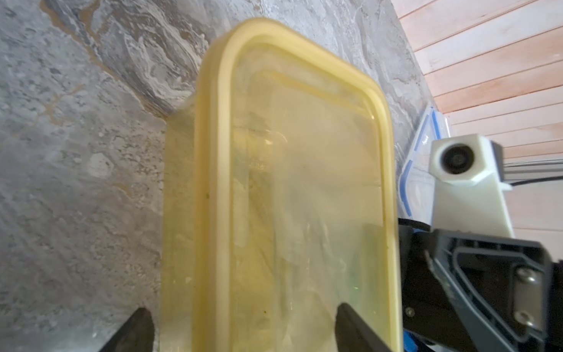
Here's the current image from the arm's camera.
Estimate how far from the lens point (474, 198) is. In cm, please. 19.4 centimeters or so.
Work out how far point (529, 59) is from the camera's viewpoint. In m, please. Roughly 0.513 meters from the viewpoint.
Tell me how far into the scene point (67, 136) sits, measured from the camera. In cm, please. 9.5 centimeters or so.
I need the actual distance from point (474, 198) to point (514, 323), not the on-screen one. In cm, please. Close to 7.3 centimeters.
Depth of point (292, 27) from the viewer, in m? Its depth is about 0.216 meters.
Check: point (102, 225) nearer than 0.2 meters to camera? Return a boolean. true
